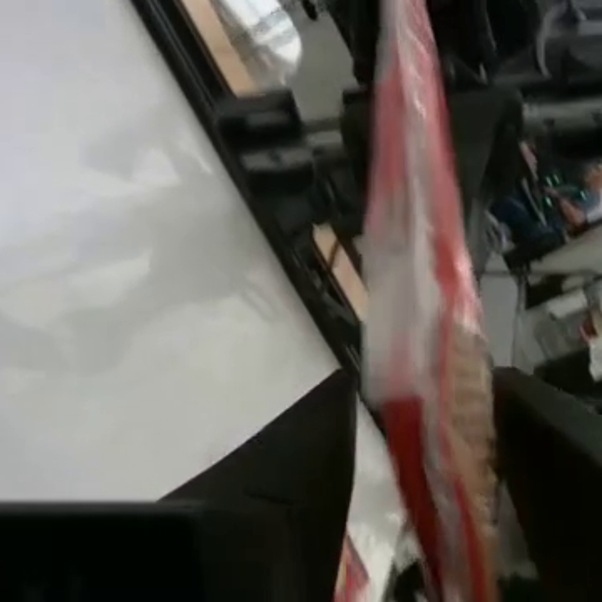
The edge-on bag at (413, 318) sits 2.3 centimetres from the gripper's fingertips.
